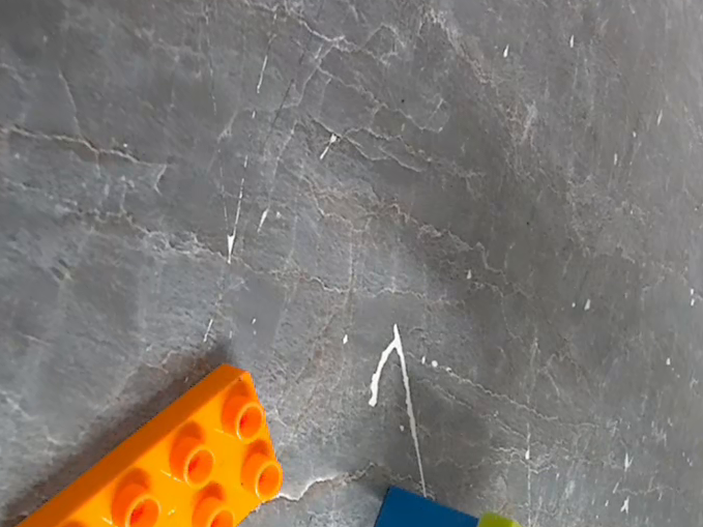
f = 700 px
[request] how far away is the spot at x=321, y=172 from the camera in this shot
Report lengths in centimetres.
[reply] 19.3 cm.
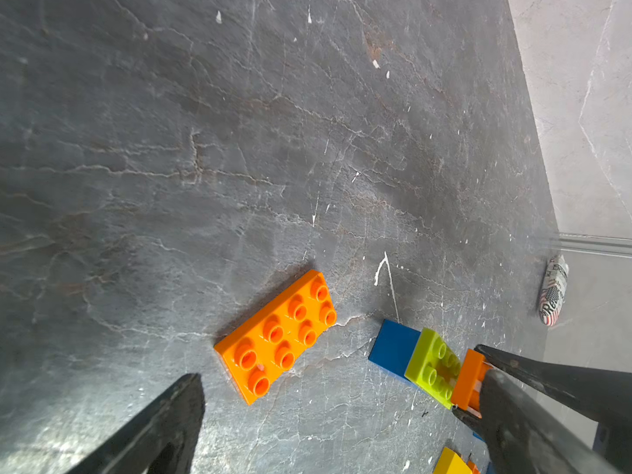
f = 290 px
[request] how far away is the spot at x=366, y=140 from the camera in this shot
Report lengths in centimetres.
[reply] 19.5 cm.
